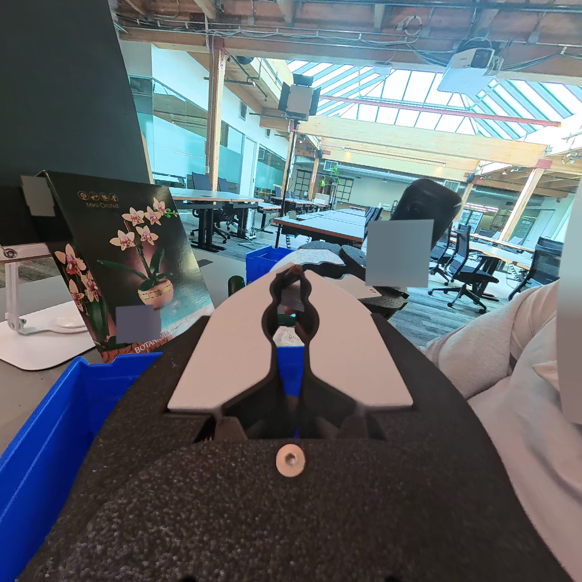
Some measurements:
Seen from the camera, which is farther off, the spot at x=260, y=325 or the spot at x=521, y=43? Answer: spot at x=521, y=43
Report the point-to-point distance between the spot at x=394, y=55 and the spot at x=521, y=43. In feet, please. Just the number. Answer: 4.9
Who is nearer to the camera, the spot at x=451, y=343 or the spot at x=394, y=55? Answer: spot at x=451, y=343
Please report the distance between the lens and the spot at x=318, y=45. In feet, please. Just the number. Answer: 11.6
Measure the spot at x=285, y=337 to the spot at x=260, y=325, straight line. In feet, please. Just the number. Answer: 1.4
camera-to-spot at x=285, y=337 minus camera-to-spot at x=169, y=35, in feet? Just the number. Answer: -11.5
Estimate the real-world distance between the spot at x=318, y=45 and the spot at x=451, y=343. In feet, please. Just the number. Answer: 15.8
